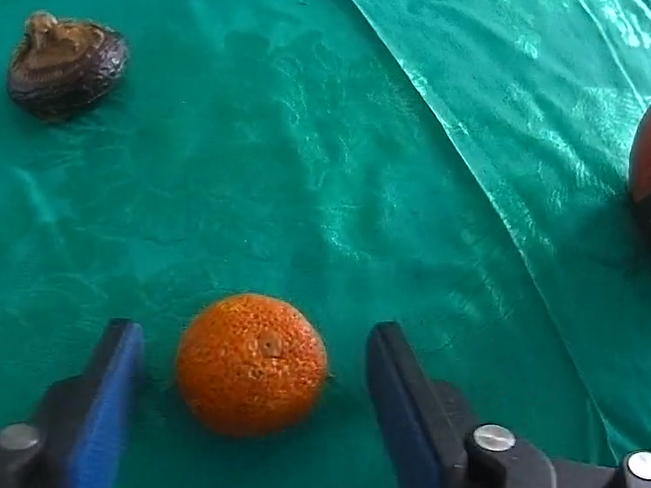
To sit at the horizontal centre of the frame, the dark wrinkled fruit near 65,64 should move right.
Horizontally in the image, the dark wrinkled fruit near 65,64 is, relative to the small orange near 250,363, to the left.
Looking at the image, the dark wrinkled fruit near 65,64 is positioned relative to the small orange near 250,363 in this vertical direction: up.
